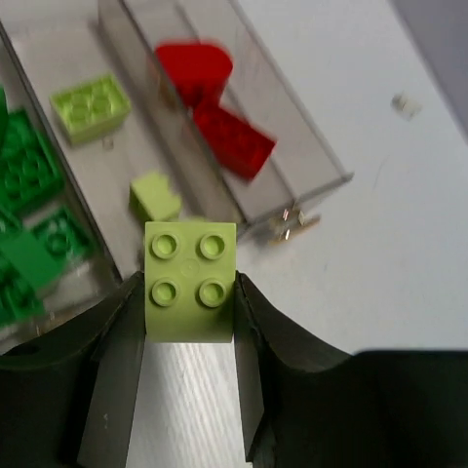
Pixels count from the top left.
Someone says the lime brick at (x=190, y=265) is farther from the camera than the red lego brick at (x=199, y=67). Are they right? No.
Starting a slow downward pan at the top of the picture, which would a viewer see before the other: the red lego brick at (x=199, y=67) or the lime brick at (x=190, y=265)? The red lego brick.
